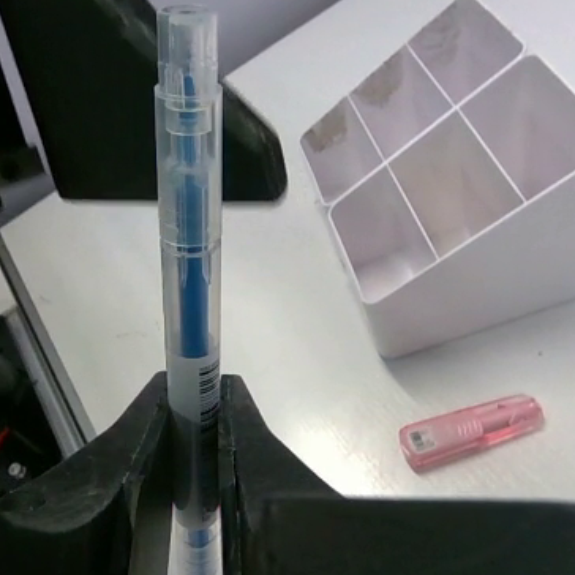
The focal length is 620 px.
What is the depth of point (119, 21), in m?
0.120
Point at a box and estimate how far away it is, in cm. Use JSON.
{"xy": [463, 163], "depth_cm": 41.3}
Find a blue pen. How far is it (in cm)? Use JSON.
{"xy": [188, 93], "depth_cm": 8.7}
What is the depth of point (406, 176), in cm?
42.3
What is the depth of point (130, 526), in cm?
7.7
